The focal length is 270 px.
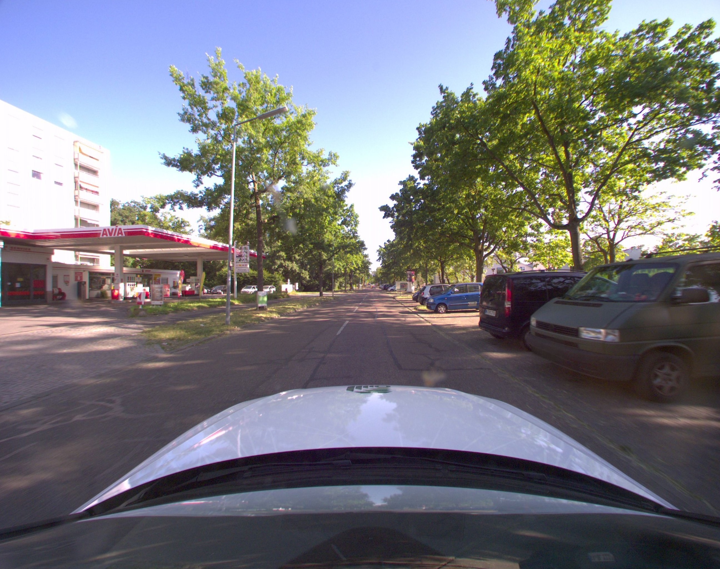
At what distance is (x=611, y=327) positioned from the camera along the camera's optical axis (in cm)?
355

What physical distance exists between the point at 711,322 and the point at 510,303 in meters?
2.86

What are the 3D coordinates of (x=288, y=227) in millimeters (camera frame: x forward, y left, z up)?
(21771, 6167, 4414)

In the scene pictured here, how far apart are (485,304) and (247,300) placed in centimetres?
2298

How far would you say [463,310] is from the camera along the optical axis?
1462 cm

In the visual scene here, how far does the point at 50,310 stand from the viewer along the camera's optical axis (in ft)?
55.0

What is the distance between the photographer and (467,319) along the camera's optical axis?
1141 centimetres

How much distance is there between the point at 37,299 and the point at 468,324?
3156 cm

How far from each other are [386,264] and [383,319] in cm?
5311

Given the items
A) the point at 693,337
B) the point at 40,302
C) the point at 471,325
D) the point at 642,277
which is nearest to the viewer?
the point at 693,337

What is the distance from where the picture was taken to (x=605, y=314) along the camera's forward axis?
368 cm

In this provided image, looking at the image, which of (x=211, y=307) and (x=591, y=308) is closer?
(x=591, y=308)

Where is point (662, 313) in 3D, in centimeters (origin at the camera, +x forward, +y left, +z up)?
(354, -391, -40)

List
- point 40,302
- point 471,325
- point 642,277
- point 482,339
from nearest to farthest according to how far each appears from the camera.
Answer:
point 642,277, point 482,339, point 471,325, point 40,302

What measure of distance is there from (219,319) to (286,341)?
666 cm

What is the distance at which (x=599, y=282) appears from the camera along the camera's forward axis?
14.4 feet

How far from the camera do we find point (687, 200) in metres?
17.2

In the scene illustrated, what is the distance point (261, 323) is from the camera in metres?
12.5

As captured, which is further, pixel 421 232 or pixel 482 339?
pixel 421 232

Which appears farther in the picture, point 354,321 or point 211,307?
point 211,307

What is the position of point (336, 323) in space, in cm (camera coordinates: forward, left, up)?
(1111, 117, -164)

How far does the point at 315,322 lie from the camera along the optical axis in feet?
38.8

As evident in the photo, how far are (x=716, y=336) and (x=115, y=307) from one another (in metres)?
27.3
